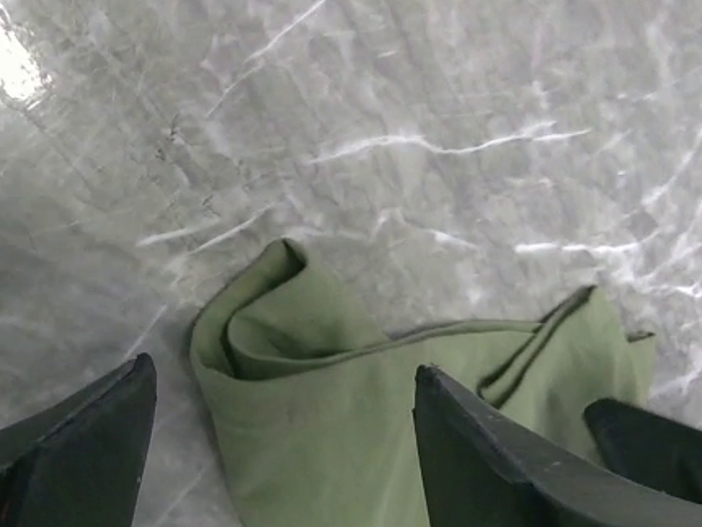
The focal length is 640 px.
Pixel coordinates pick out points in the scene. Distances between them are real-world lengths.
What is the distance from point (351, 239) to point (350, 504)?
0.094m

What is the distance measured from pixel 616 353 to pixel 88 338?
23.8cm

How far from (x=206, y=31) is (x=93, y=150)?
44 mm

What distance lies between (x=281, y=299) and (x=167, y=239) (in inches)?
1.50

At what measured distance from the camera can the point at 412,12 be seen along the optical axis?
20.6 cm

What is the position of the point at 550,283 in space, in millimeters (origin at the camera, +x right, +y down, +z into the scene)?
(84, 9, 275)

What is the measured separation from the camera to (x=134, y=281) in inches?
6.77

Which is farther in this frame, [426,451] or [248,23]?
[248,23]

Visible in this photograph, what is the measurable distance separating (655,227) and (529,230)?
87 millimetres

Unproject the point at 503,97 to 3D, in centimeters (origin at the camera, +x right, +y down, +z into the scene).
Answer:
(5.4, -5.9, 23.6)

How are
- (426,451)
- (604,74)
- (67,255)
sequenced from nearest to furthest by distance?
(426,451) < (67,255) < (604,74)

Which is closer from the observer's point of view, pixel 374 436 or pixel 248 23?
pixel 248 23

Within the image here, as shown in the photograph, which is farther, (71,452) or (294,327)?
(294,327)

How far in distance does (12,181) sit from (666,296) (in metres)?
0.303

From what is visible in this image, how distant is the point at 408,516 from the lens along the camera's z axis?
24.3 cm

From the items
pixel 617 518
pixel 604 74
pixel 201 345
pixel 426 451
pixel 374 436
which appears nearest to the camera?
pixel 617 518

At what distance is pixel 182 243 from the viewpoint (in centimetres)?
17.8

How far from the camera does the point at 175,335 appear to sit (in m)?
0.182

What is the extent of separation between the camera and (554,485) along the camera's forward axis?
0.268 ft

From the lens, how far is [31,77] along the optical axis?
0.148 metres

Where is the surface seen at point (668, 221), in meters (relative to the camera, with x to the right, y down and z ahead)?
(0.151, -0.020, 0.315)

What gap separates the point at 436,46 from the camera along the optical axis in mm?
214

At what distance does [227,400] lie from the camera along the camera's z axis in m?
0.185
